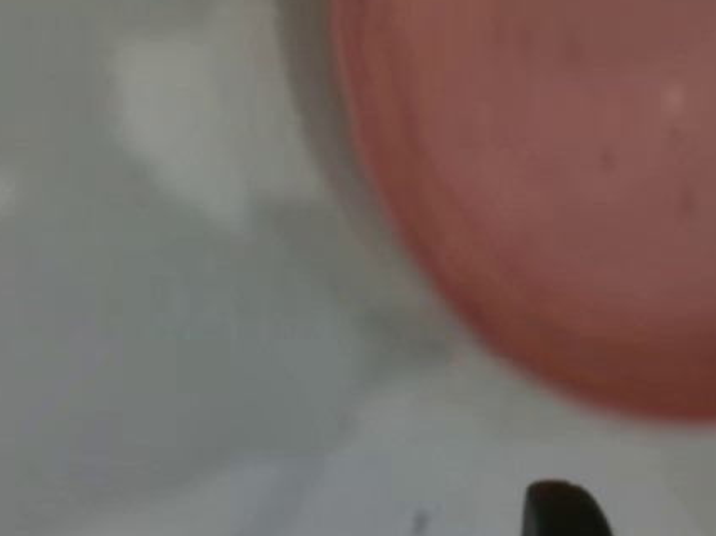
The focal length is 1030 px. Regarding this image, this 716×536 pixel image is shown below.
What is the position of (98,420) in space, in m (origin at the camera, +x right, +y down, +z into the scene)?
(-0.056, 0.033, 0.222)

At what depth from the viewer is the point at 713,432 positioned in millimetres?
280

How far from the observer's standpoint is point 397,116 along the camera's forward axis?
22.7 centimetres

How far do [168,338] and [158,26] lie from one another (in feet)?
0.216

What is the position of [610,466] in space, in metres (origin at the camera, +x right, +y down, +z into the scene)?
(0.067, 0.052, 0.270)

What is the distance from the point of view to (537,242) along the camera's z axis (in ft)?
0.800

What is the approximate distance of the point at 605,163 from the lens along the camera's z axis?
246 millimetres

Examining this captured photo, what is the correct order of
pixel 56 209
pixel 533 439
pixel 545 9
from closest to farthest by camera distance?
pixel 56 209 → pixel 545 9 → pixel 533 439

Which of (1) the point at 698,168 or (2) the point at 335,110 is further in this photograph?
(1) the point at 698,168

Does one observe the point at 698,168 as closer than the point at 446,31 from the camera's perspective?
No

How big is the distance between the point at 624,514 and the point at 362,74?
0.139m

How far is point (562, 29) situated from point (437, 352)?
79mm

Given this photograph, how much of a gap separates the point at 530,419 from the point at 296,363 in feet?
0.212

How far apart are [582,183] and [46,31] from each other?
12.4 cm

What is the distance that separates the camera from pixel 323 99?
0.748 ft

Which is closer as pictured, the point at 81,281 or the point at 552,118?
the point at 81,281

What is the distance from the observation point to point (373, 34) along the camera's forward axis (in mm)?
222

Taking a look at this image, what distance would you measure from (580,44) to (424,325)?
0.241 feet

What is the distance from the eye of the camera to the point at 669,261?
257 millimetres

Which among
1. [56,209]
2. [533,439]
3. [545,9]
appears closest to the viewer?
[56,209]

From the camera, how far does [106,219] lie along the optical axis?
0.710 feet

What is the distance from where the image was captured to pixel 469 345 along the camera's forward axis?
25.1 cm

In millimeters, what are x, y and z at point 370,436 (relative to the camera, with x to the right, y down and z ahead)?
(3, 40, 245)
